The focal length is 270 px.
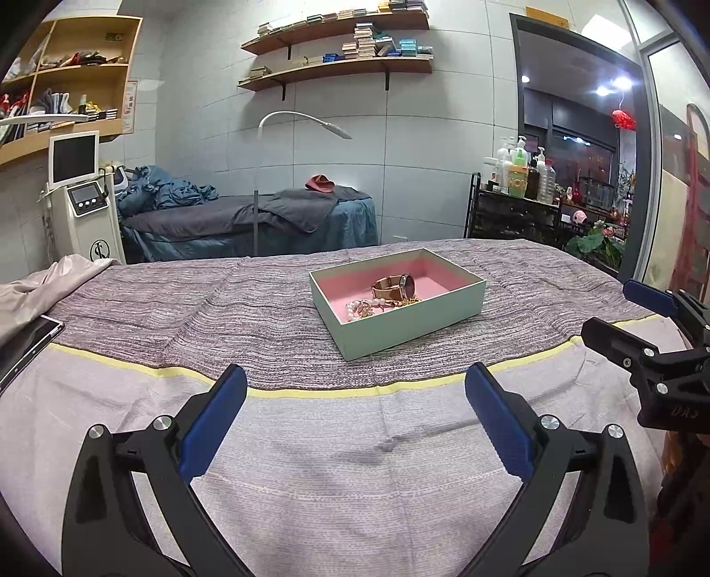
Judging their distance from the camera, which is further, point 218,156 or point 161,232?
point 218,156

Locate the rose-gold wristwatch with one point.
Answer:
(394,287)

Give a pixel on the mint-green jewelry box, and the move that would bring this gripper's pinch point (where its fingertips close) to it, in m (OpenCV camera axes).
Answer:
(412, 320), offset (0.065, 0.003, 0.168)

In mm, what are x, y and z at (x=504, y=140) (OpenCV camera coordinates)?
(754, -733, 1075)

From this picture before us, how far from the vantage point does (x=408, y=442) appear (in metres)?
0.18

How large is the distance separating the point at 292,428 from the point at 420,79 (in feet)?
5.35

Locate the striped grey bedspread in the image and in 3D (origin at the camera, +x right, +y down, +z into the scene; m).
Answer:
(186, 310), at (-0.258, 0.037, 0.361)

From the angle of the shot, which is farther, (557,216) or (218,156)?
(218,156)

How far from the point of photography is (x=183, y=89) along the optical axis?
1.61 m

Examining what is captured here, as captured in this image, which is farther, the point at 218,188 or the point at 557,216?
the point at 218,188

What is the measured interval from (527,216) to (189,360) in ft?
3.52

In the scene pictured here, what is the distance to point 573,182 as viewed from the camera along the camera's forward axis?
327.0 centimetres

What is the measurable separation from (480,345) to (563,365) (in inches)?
4.16

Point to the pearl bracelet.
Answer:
(362, 308)

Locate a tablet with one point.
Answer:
(22, 341)

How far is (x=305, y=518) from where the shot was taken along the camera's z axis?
127 mm

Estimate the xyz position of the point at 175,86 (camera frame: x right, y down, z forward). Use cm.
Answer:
(-168.5, -188.1, 161.8)

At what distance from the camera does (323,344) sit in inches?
12.49

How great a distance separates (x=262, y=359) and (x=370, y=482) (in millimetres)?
184

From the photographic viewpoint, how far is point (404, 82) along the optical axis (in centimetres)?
118.9

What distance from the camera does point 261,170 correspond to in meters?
1.69

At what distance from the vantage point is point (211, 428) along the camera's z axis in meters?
0.07
